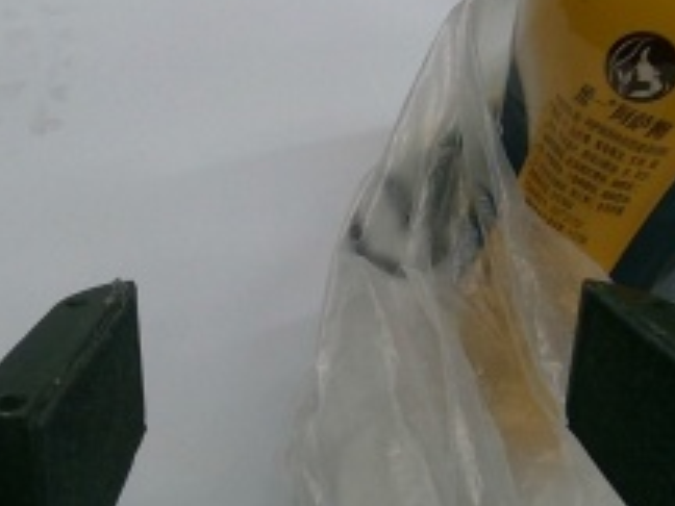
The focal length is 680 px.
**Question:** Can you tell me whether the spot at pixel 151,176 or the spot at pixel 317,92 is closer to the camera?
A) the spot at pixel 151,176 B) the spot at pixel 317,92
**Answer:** A) the spot at pixel 151,176

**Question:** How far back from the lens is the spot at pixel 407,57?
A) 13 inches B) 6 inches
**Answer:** A) 13 inches

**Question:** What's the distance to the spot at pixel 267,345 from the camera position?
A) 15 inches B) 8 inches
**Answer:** B) 8 inches

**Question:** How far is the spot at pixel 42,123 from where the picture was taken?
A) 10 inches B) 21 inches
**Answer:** A) 10 inches

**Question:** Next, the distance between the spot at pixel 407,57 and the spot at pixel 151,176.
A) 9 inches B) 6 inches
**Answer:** B) 6 inches

